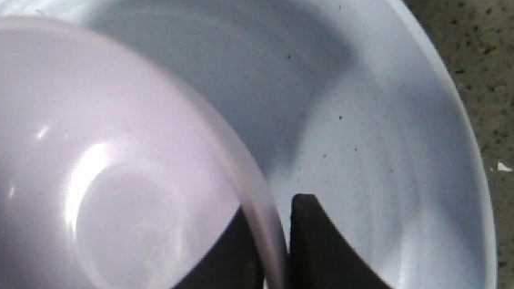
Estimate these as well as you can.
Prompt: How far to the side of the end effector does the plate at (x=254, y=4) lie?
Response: To line the gripper up with the plate at (x=254, y=4), it needs to move 0.8 cm to the left.

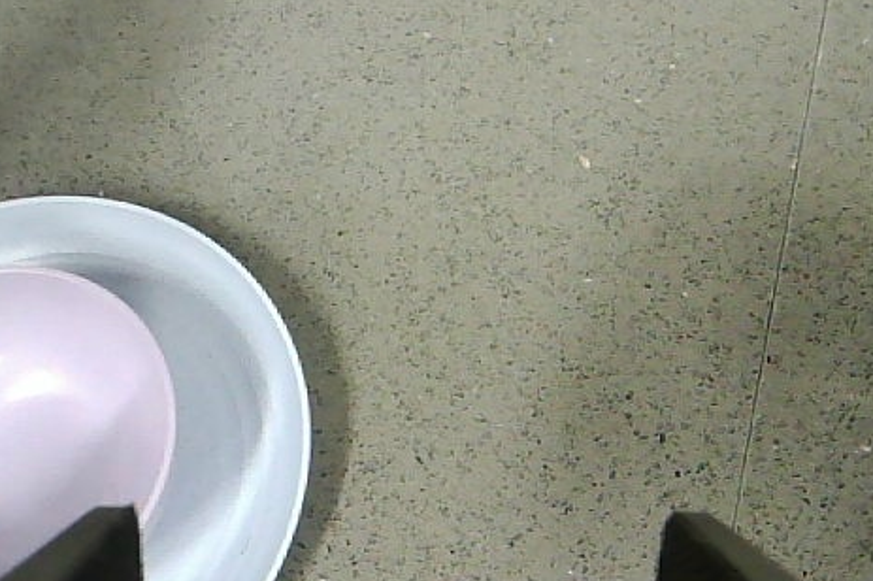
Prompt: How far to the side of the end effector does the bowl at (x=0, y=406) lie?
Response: To line the gripper up with the bowl at (x=0, y=406), it needs to move 16.2 cm to the left.

